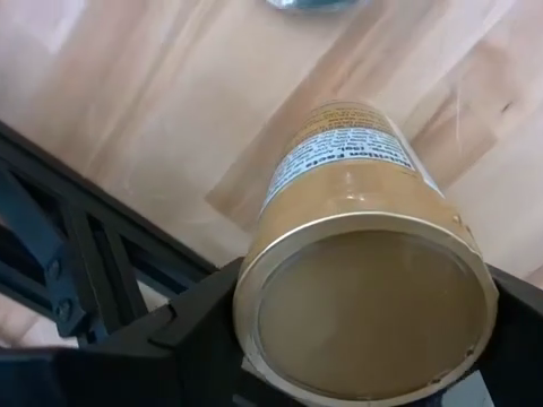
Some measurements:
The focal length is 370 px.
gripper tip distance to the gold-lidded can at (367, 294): 0.032 meters.
